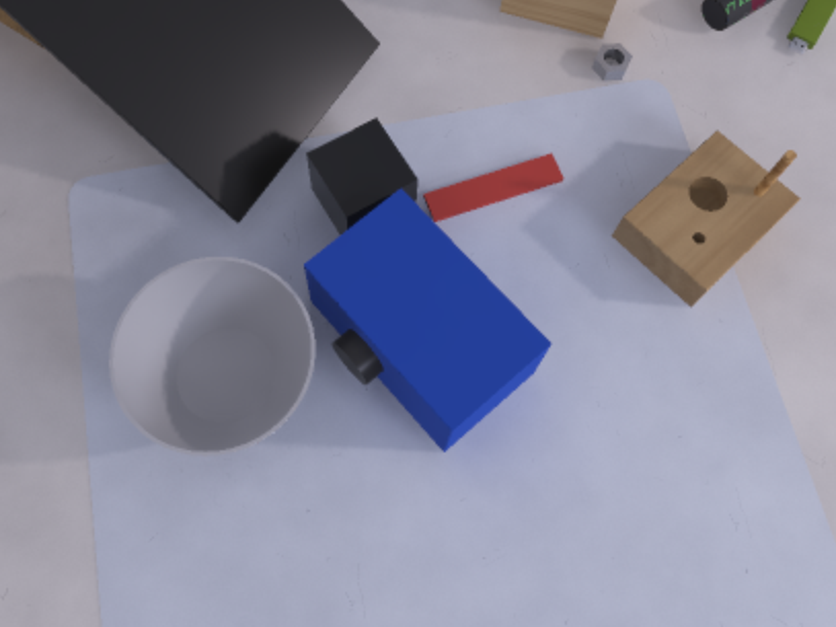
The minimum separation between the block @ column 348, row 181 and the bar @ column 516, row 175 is 7 mm.
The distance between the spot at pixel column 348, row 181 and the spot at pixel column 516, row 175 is 88 mm.
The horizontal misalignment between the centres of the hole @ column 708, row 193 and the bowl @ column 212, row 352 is 228 mm.
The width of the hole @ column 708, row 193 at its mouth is 17 mm.
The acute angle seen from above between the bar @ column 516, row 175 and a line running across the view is 20°.
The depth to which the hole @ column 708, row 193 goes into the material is 11 mm.
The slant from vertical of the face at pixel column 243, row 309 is 34°.
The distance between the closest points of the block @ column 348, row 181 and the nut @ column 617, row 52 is 119 mm.
